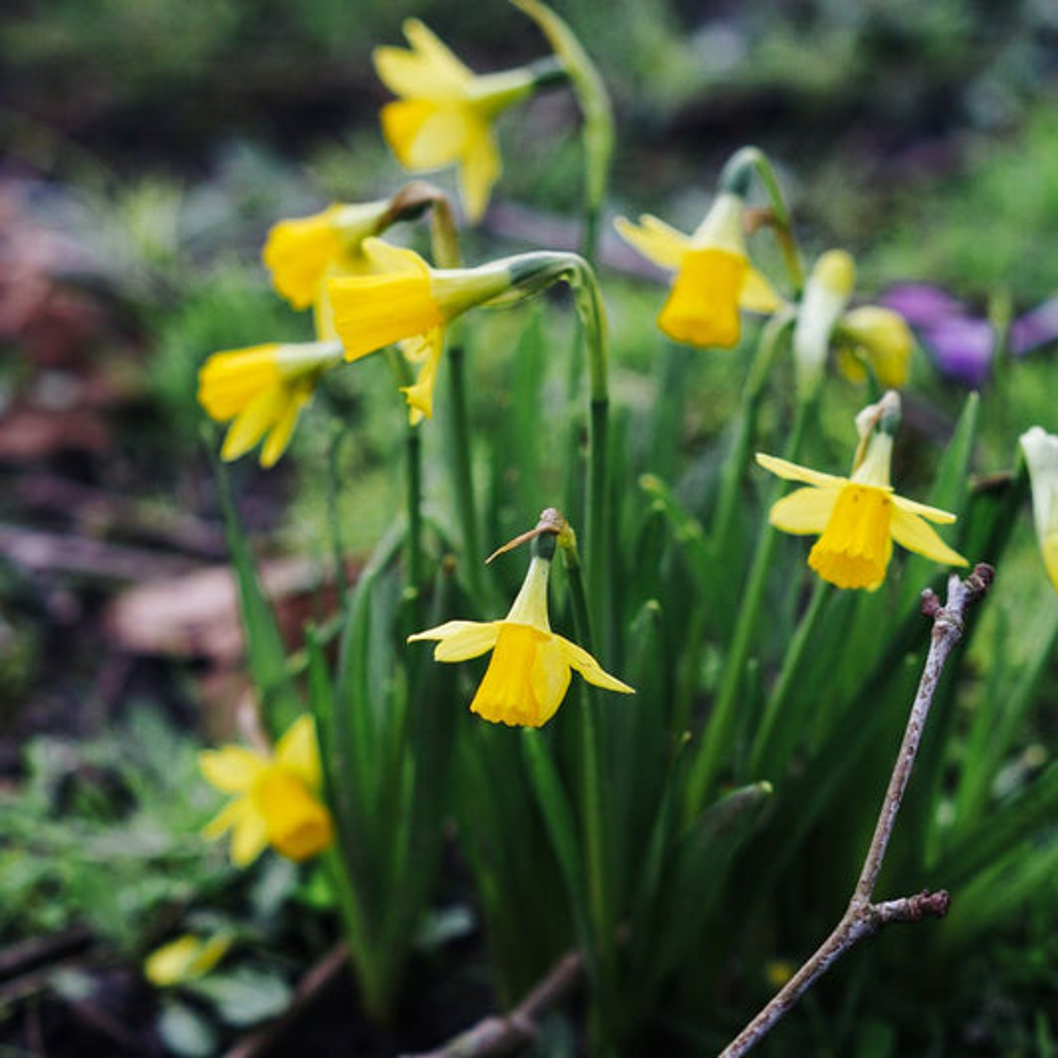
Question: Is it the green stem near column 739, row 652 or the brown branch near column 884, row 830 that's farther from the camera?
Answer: Looks like the green stem.

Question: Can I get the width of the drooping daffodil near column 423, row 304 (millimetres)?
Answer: 37 millimetres, roughly.

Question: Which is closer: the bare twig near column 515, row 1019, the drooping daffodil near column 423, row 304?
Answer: The drooping daffodil, by the look of it.

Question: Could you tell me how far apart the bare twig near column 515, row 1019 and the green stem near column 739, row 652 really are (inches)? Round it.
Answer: Looks like 5 inches.

